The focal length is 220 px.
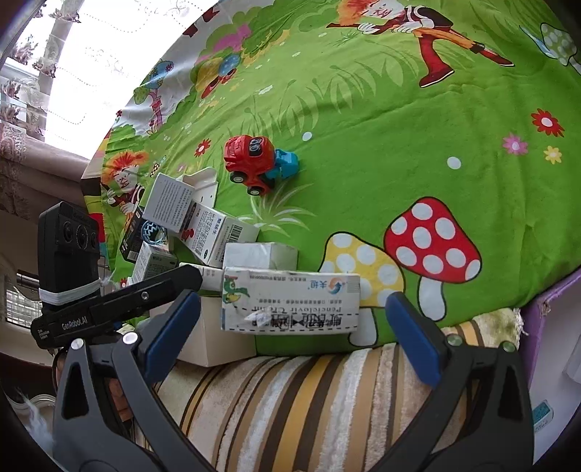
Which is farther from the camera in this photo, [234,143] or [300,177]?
[300,177]

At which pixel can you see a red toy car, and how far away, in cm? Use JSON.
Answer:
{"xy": [250, 163], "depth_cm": 15.6}

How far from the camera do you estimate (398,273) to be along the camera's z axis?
0.120 metres

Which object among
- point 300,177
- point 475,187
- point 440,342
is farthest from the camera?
point 300,177

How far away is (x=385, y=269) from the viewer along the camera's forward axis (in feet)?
0.411

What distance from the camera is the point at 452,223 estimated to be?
0.108 m

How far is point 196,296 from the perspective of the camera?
102 millimetres

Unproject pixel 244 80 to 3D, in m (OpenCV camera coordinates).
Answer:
(-0.079, -0.235, 0.299)

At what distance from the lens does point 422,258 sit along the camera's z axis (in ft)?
0.374

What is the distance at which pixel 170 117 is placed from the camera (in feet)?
1.345

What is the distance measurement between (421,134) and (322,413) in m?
0.179

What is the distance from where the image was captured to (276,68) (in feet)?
0.842

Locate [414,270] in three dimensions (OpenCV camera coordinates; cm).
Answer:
(7.0, 2.6, 11.5)

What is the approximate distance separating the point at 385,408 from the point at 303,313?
0.063m

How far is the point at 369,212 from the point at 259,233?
9.2cm

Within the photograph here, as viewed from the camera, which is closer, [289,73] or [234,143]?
[234,143]

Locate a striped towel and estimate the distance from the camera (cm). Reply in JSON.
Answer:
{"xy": [308, 399], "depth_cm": 8.9}

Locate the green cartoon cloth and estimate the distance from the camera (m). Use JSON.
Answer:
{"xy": [381, 120], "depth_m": 0.150}

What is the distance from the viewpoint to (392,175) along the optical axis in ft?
0.448

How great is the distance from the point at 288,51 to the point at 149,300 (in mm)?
347
